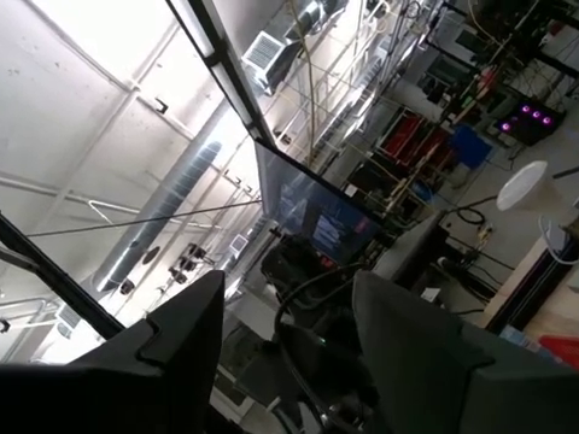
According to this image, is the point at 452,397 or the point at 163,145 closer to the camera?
the point at 452,397

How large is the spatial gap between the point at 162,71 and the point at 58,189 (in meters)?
1.251

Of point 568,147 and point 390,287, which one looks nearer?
point 390,287

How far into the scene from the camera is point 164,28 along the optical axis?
9.416ft

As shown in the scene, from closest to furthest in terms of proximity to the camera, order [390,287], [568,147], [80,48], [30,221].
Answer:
1. [390,287]
2. [80,48]
3. [30,221]
4. [568,147]

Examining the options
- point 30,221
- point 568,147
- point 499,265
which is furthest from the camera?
point 568,147

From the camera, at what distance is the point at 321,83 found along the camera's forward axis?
5151mm

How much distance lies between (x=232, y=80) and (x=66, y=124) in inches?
47.18

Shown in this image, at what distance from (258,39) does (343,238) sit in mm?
2988

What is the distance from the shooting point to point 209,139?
3621mm

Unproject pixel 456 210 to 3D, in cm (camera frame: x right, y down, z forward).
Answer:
(200.6, -8.0, 494.5)

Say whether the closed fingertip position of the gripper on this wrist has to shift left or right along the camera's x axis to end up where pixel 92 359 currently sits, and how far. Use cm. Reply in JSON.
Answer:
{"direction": "left", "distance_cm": 3.0}

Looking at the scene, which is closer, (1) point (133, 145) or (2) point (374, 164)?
(1) point (133, 145)

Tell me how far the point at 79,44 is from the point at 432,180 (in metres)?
4.159

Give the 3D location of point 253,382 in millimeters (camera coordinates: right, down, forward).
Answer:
(-312, 1429, 3348)

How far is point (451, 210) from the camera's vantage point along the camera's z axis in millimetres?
5026

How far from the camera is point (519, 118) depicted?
14.466ft

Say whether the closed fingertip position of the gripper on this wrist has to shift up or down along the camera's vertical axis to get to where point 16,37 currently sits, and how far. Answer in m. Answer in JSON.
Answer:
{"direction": "up", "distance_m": 0.984}

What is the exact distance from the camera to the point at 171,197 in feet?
11.825

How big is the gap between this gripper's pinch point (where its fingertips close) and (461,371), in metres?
0.054

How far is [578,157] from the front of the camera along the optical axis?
3396 millimetres

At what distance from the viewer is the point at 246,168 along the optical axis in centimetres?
510.5

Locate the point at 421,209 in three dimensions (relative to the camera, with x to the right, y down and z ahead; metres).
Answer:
(1.617, -0.097, 5.019)

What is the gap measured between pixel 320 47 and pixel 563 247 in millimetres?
4857

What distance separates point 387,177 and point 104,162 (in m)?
3.378

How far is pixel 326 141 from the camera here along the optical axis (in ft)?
17.280

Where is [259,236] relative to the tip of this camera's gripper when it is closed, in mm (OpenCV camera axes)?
(-405, 245, 5107)
